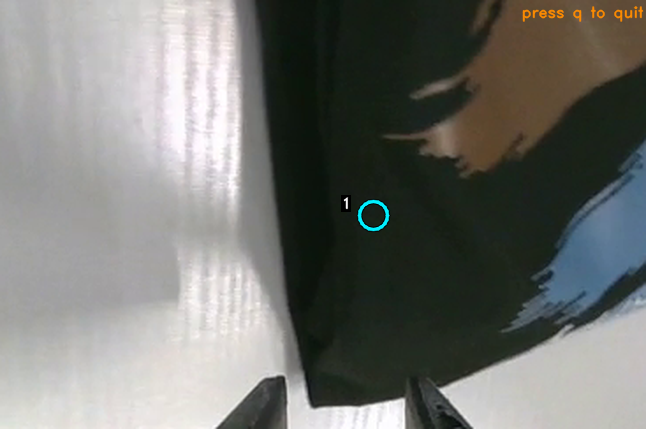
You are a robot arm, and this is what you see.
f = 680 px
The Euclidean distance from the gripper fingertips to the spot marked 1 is 0.037 meters.
